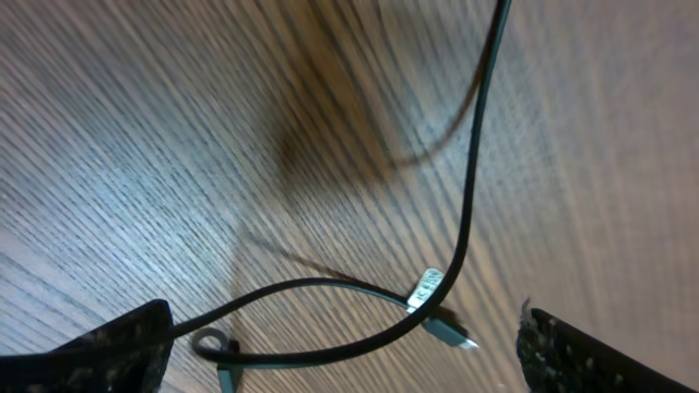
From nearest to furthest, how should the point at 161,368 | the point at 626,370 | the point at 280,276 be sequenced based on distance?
the point at 626,370, the point at 161,368, the point at 280,276

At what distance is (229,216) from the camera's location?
5.63 inches

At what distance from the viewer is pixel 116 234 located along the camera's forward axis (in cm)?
14.1

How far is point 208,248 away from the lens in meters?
0.15

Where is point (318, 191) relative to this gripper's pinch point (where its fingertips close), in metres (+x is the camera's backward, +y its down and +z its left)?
(-0.047, -0.036, 0.012)

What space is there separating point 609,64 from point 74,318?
245 millimetres

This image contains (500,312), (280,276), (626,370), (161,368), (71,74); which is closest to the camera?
(626,370)

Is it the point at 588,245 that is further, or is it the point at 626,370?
the point at 588,245

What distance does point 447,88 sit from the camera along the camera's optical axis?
0.424 ft

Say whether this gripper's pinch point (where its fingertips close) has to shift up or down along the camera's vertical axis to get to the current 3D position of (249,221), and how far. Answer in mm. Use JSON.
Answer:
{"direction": "up", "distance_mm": 24}

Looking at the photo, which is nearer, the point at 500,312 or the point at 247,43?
the point at 247,43

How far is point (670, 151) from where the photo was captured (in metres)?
0.15

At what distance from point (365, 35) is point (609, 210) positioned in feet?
0.45

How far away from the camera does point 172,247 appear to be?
0.15 meters

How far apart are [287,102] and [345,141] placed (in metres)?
0.03

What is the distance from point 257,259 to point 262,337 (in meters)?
0.05

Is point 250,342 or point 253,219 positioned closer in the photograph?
point 253,219

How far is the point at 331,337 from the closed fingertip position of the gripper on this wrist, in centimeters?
9.2

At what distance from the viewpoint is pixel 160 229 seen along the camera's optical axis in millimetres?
142

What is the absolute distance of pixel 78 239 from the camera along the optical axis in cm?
14.1

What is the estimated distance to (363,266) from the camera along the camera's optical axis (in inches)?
6.33

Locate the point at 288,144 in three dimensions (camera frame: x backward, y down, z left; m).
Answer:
(-0.132, -0.020, 0.023)

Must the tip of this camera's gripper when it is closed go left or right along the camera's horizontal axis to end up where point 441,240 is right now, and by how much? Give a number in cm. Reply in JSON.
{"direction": "right", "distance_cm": 4.2}

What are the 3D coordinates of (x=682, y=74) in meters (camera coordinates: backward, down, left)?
(-0.136, -0.047, -0.128)

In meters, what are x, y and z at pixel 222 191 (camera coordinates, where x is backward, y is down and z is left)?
(-0.138, -0.002, 0.050)

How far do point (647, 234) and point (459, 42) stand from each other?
13.7 cm

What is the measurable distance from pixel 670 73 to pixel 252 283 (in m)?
0.19
